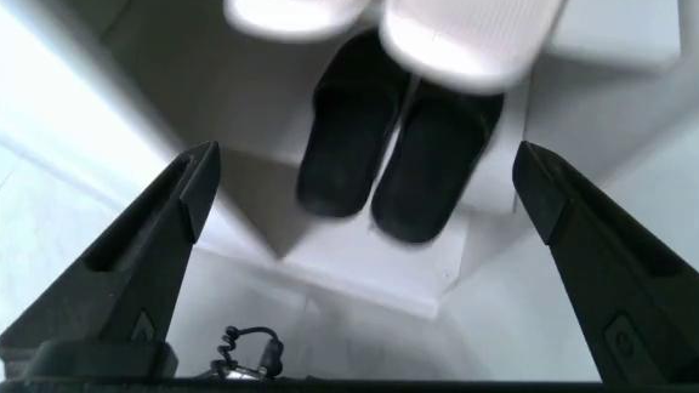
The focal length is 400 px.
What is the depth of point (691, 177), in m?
0.15
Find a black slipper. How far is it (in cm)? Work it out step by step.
Location: (364, 81)
Edge pixels: (319, 215), (378, 38)
Size in the image = sqrt((378 - 319)^2 + (215 - 38)^2) = 187 px
Actual size: about 20.9 cm
Depth = focal length * actual size / size in the image = 400 * 20.9 / 187 = 44.7 cm
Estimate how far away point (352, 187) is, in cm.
40.9
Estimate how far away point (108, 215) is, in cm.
87.0
